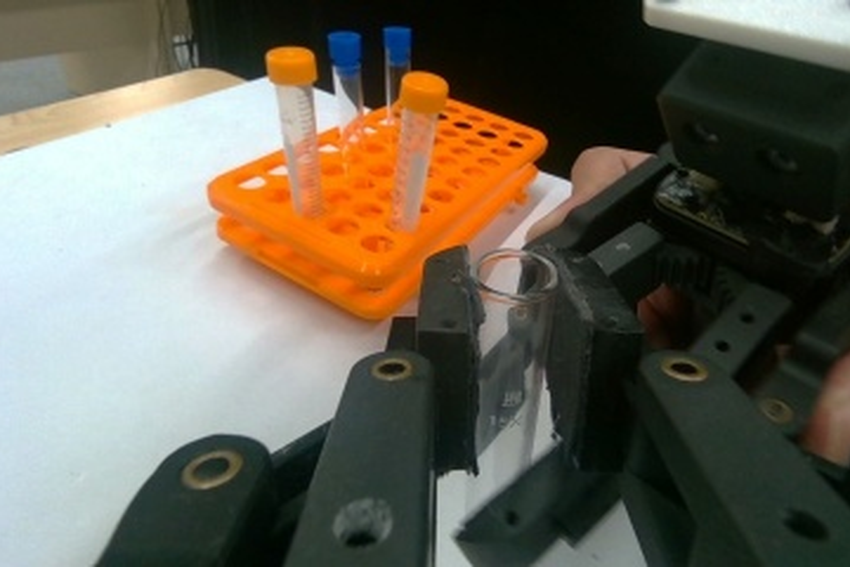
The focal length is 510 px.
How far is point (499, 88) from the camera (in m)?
1.08
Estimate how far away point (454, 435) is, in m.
0.09
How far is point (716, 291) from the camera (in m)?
0.14
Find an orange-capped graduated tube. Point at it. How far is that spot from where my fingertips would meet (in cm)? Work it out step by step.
Where the fingertips would meet: pixel (496, 317), depth ≈ 11.4 cm
Orange-capped graduated tube: pixel (291, 67), depth ≈ 22.2 cm
Ahead = object depth - fingertip depth = 22.2 - 11.4 = 10.8 cm
Right of the fingertips ≈ -8.0 cm
Down from the fingertips ≈ -10.1 cm
Total distance = sqrt(ahead^2 + right^2 + down^2) = sqrt(10.8^2 + (-8.0)^2 + (-10.1)^2) = 16.8 cm
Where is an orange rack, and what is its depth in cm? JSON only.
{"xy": [341, 253], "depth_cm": 25.5}
